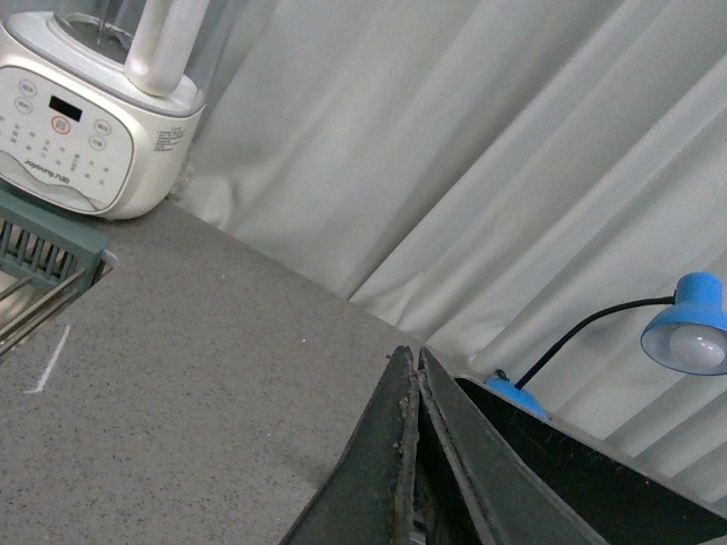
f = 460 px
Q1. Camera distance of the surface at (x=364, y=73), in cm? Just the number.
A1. 60.3

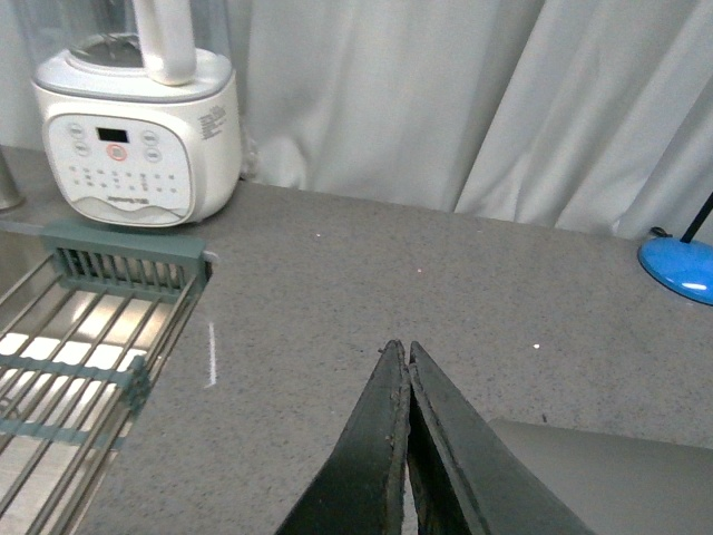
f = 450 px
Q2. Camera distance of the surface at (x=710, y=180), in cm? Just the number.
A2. 62.1

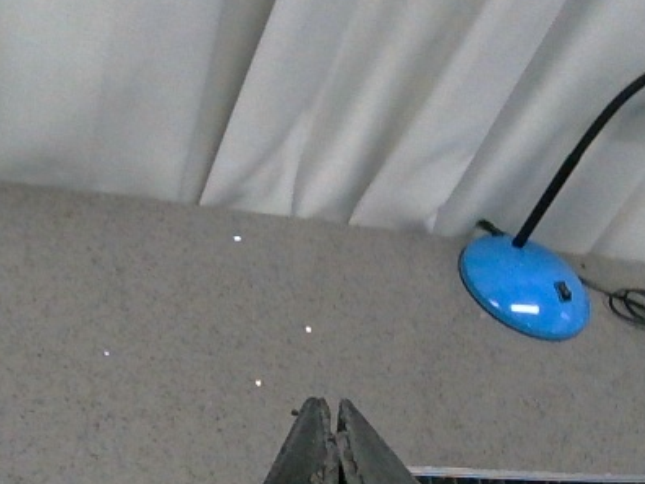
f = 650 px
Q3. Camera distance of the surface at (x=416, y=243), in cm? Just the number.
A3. 69.4

